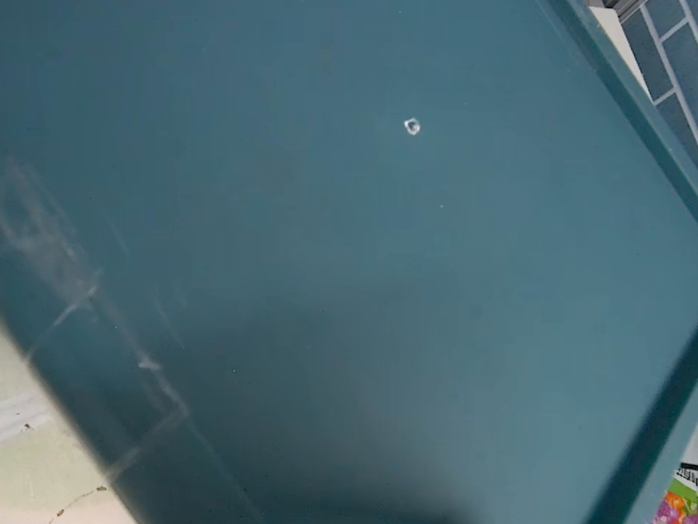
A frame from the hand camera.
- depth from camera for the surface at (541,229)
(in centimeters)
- 13.9 cm.
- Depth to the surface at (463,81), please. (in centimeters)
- 14.3 cm.
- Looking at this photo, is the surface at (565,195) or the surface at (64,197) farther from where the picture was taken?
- The surface at (565,195).
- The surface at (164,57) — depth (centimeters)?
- 10.1 cm.
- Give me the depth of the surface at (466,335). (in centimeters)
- 11.6 cm.
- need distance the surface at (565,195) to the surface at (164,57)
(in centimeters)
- 11.5 cm.
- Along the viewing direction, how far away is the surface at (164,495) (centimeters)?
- 7.4 cm.
